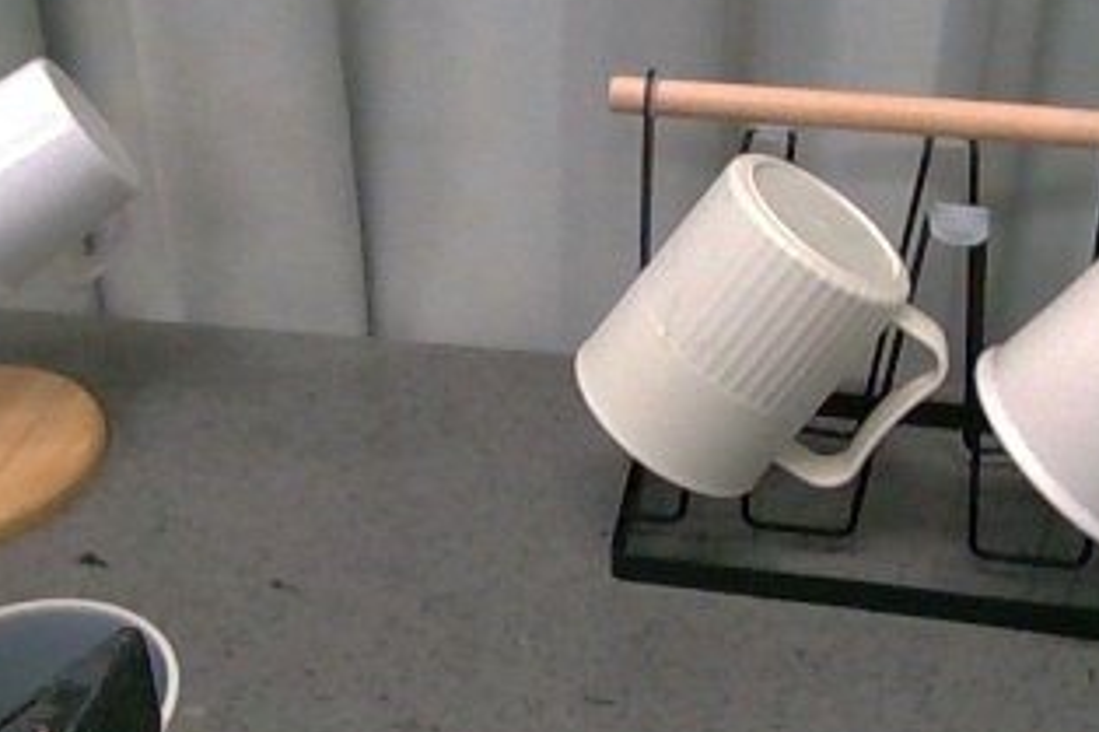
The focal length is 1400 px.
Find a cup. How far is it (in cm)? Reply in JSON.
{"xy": [775, 285], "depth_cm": 44.8}
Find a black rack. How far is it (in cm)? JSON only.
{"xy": [939, 530], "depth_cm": 56.0}
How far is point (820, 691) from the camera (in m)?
0.488
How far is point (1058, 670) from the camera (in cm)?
49.7
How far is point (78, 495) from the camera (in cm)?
58.5
